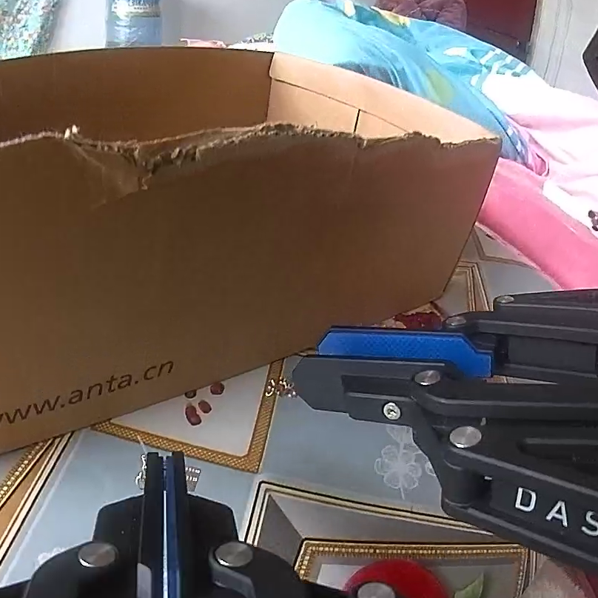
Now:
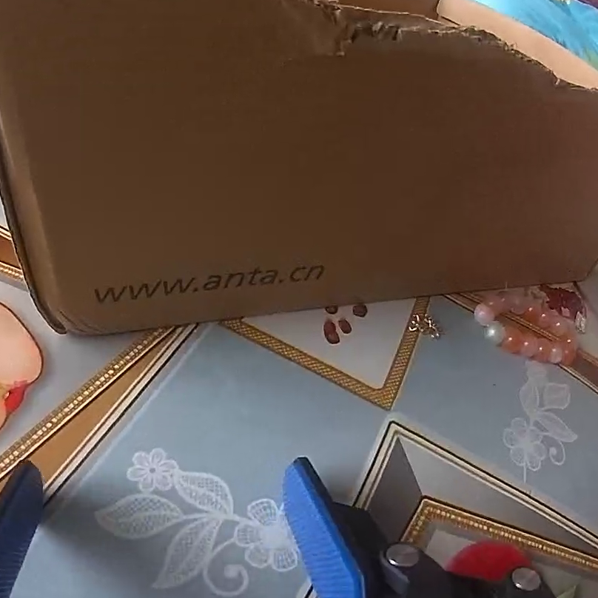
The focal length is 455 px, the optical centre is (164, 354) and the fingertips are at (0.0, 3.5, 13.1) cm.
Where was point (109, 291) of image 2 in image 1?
out of view
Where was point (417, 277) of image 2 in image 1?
[267, 345]
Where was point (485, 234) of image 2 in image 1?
[321, 294]
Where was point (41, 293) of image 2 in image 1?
out of view
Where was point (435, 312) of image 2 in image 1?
[290, 372]
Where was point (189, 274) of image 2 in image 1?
[54, 394]
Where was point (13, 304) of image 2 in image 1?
out of view
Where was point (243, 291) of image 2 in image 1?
[105, 398]
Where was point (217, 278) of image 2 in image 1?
[79, 392]
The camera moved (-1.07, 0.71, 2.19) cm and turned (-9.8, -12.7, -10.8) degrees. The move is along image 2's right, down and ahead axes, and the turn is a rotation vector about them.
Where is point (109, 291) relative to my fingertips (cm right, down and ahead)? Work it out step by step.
Match in image 1: out of view, so can't triangulate
Depth ~ 13.8 cm
Right of the camera = (x - centre x) * depth / focal length = (109 - 164) * 13.8 / 455 = -1.7 cm
Down from the camera = (y - centre y) * depth / focal length = (291 - 354) * 13.8 / 455 = -1.9 cm
From the fingertips = (right, down, depth) - fingertips = (-1.7, -1.9, 13.8) - (0.0, 3.5, 13.1) = (-1.7, -5.4, 0.7) cm
Between the fingers? no
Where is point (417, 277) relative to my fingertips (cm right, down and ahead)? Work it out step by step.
Match in image 1: (267, 345)
Lens distortion: too large to triangulate
Depth ~ 15.7 cm
Right of the camera ~ 9.9 cm
Down from the camera ~ -3.0 cm
From the fingertips = (right, down, depth) - fingertips = (9.9, -3.0, 15.7) - (0.0, 3.5, 13.1) = (9.9, -6.5, 2.6) cm
Between the fingers? no
